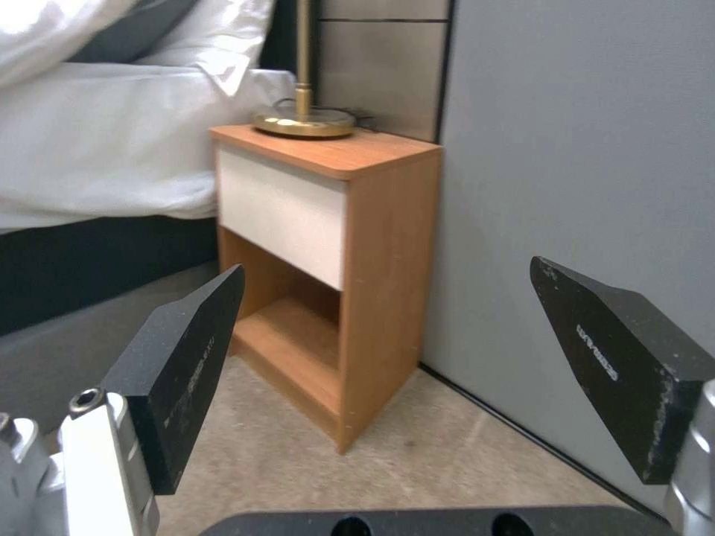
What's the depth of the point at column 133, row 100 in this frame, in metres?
0.684 metres
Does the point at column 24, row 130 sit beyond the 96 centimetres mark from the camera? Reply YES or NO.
NO
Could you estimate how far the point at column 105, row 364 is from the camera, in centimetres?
82.9 centimetres
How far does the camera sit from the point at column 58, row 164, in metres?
0.611 metres
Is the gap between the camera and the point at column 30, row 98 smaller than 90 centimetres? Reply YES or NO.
YES
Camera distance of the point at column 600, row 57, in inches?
23.4 inches
